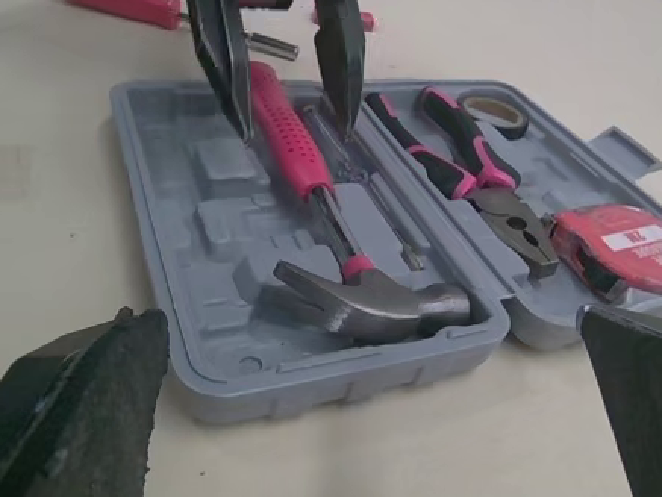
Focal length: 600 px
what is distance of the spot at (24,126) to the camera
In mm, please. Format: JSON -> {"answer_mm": 289}
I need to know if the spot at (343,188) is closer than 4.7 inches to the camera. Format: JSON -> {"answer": false}
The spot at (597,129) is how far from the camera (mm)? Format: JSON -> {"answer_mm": 404}
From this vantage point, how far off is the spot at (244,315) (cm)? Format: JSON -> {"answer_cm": 20.8}
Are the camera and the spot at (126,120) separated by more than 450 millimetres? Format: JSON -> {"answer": false}
